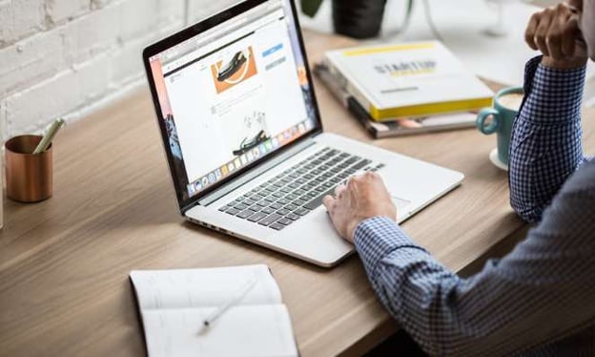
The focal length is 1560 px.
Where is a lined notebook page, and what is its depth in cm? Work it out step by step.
Pixel: (203, 286)
Edge pixels: (134, 288), (276, 284)
Apparent span = √((276 - 134)² + (288 - 284)²) = 142 px
True span ≈ 18.7 cm
Distance from the camera = focal length × true span / apparent span = 1560 × 18.7 / 142 = 205.4 cm
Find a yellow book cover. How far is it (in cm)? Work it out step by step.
Pixel: (407, 79)
Edge pixels: (323, 62), (493, 93)
Apparent span = √((493 - 323)² + (93 - 62)²) = 173 px
True span ≈ 29.0 cm
Distance from the camera = focal length × true span / apparent span = 1560 × 29.0 / 173 = 261.5 cm
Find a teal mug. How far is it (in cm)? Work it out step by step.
Pixel: (502, 118)
Edge pixels: (498, 157), (508, 88)
Apparent span = √((508 - 498)² + (157 - 88)²) = 70 px
True span ≈ 10.9 cm
Distance from the camera = focal length × true span / apparent span = 1560 × 10.9 / 70 = 242.9 cm
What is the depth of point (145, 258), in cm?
216.7
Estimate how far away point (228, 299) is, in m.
2.042
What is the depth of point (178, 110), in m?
2.241
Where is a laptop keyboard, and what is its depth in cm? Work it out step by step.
Pixel: (297, 188)
Edge pixels: (231, 215), (368, 159)
Apparent span = √((368 - 231)² + (215 - 159)²) = 148 px
True span ≈ 22.0 cm
Distance from the camera = focal length × true span / apparent span = 1560 × 22.0 / 148 = 231.9 cm
